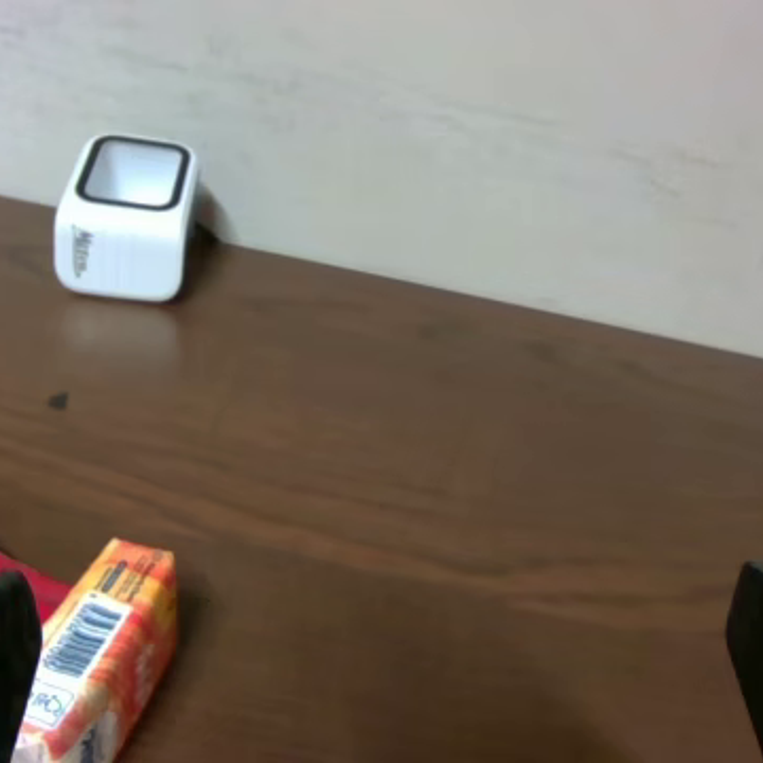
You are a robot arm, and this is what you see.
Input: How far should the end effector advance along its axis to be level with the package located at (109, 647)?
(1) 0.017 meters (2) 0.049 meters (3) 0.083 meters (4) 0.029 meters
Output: 3
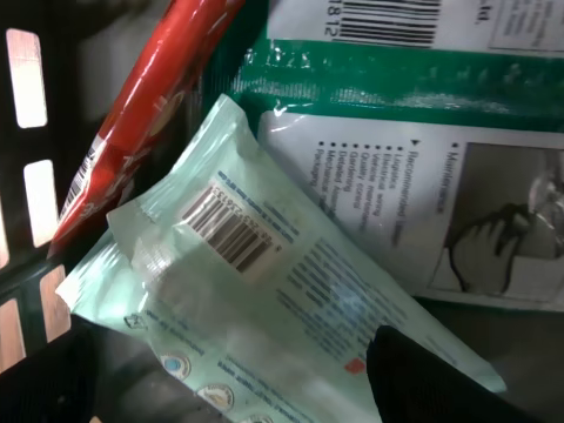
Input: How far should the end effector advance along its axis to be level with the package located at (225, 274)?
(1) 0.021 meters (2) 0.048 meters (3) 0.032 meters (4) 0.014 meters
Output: 3
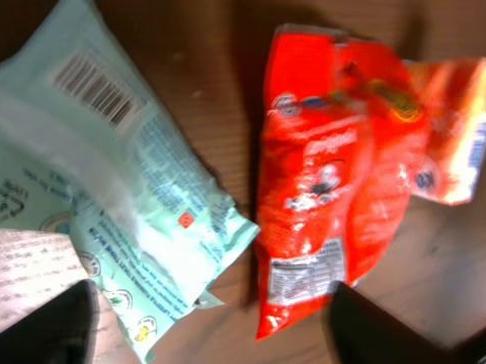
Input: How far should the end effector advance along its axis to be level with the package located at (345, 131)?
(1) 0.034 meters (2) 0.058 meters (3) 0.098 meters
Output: 2
